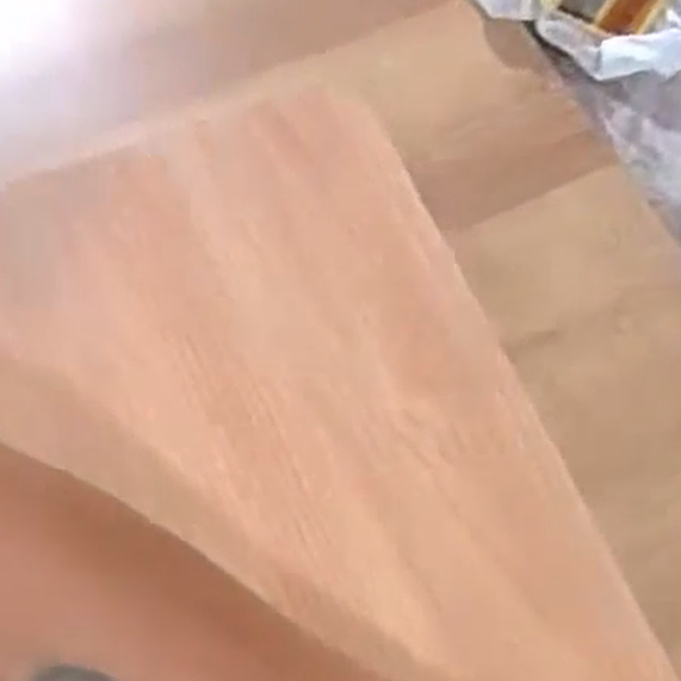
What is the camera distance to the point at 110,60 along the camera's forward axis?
0.71 m

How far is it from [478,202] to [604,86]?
133 millimetres

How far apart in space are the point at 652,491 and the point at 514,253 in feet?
0.58

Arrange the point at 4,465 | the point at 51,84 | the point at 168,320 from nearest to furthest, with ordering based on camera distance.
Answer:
the point at 4,465, the point at 168,320, the point at 51,84

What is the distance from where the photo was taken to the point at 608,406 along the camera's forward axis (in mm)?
578

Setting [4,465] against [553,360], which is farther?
[553,360]

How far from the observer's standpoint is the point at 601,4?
687mm

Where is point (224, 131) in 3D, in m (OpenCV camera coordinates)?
(-0.074, -0.133, 0.654)

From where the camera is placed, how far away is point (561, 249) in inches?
24.06

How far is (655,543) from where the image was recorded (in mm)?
552

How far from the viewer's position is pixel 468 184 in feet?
2.08

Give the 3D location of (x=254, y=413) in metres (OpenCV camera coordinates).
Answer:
(-0.049, 0.045, 0.560)

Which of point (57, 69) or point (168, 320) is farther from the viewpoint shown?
point (57, 69)

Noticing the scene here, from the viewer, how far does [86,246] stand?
0.60 metres

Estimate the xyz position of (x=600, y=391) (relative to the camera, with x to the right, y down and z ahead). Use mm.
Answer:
(163, 33, 583)

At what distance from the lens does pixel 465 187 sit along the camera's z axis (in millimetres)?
634

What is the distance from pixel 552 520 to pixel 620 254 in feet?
0.61

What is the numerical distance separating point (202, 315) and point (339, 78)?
0.685 feet

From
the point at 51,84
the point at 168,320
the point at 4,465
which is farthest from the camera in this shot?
the point at 51,84

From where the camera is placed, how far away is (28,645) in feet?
1.03

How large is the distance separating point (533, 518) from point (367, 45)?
36.3cm

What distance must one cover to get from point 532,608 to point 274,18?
46.1 cm
